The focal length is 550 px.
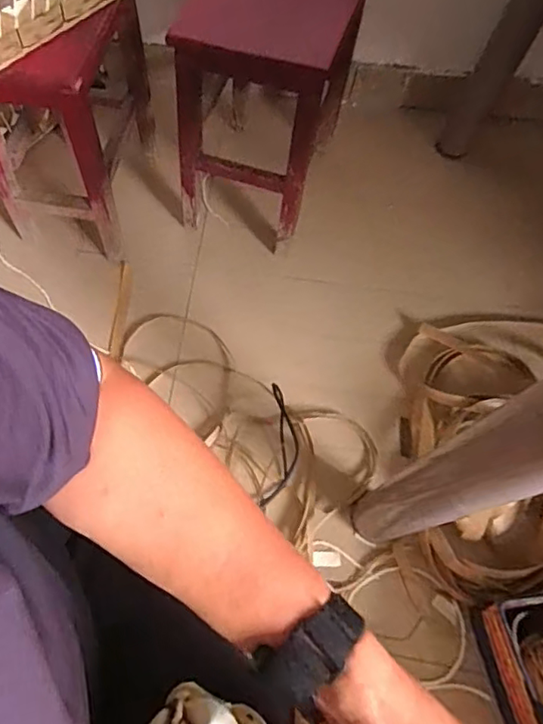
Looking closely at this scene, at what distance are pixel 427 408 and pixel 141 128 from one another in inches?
30.47

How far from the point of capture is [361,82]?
1.29 meters

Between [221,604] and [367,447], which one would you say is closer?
[221,604]

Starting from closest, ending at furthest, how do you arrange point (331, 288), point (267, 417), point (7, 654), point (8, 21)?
point (7, 654)
point (8, 21)
point (267, 417)
point (331, 288)

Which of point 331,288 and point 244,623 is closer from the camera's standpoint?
point 244,623

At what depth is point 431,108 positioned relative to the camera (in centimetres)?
129.0

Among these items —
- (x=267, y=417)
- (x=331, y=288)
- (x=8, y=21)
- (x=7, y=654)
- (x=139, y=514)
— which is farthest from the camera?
(x=331, y=288)

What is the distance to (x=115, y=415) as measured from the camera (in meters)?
0.32

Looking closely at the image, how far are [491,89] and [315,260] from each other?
1.838ft

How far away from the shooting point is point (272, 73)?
28.55 inches

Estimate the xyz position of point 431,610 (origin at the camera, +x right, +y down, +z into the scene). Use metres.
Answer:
(0.214, 0.351, 0.937)

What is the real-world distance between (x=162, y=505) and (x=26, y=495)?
0.242 feet

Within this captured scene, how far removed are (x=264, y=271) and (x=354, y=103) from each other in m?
0.53

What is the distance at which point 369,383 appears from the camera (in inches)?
41.42

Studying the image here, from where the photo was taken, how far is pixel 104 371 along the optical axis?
329 millimetres

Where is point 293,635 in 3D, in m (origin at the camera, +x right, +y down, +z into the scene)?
(0.004, 0.132, 0.306)

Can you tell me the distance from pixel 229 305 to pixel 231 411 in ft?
0.70

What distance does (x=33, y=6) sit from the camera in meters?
0.61

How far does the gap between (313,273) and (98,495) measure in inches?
34.18

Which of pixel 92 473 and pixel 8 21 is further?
pixel 8 21

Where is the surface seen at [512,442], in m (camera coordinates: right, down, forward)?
(0.176, 0.054, 0.484)

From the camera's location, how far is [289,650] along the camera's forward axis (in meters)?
0.31

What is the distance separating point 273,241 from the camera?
3.674ft
